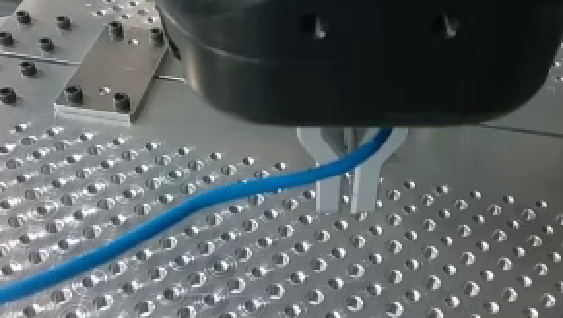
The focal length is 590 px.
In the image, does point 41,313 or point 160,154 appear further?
point 160,154

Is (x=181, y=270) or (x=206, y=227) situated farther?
(x=206, y=227)

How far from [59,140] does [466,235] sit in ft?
0.811

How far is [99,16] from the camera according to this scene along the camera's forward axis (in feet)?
1.526

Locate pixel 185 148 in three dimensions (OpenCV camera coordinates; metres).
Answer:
(-0.059, -0.007, 0.366)

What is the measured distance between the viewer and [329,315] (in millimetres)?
287

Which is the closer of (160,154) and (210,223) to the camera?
(210,223)

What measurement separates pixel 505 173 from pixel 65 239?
0.863 ft

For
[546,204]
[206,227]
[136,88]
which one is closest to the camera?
[206,227]

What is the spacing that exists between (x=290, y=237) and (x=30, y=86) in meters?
0.208

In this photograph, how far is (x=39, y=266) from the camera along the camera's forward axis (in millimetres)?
297

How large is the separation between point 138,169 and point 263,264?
0.329 ft

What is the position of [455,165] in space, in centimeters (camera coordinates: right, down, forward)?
(11.1, 0.4, 37.1)

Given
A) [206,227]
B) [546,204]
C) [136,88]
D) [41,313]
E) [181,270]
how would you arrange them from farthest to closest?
1. [136,88]
2. [546,204]
3. [206,227]
4. [181,270]
5. [41,313]

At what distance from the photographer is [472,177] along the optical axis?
1.197ft

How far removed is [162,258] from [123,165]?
0.240 feet

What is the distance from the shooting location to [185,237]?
0.316 metres

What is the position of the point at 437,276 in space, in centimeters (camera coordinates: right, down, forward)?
(8.3, 6.2, 30.8)

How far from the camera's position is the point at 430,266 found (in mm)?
312

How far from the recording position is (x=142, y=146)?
364 millimetres

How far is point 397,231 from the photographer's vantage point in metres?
0.329

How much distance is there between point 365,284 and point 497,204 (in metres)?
0.106

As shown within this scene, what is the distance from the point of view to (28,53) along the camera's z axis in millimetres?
423
